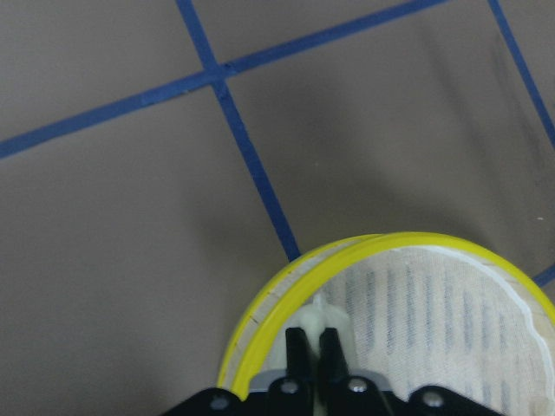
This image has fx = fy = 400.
Operator: hey which is further back, point 428,211 or point 388,285
Robot: point 428,211
Operator: Estimate depth: point 16,163.
Robot: ~23.6 centimeters
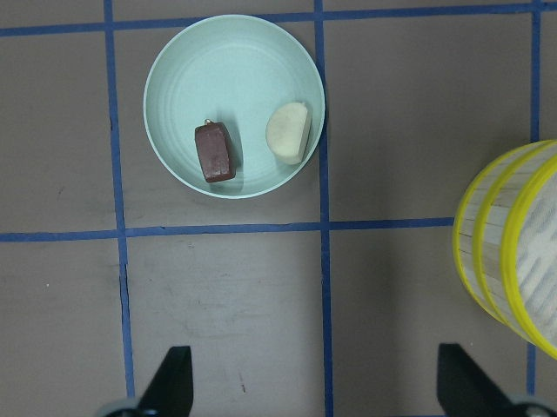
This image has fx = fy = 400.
Operator: hey which is further back, point 426,373 or point 509,321
Robot: point 426,373
Operator: Estimate depth: point 368,242.
Robot: ~47.3 centimeters
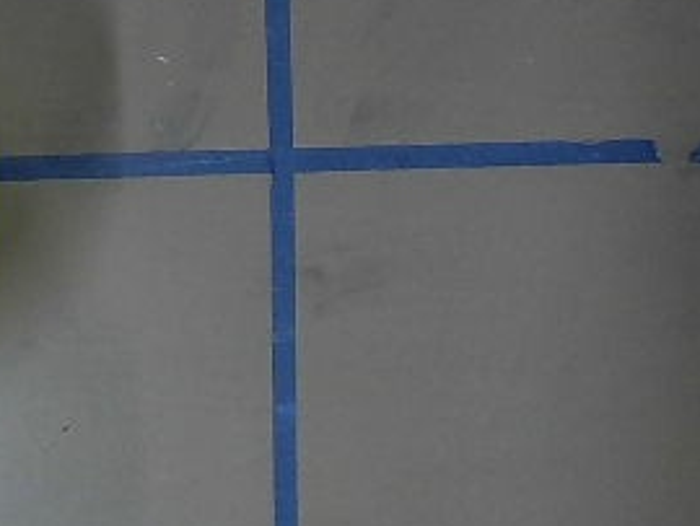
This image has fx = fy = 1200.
Operator: Estimate depth: point 47,459.
Robot: ~48.8 centimeters
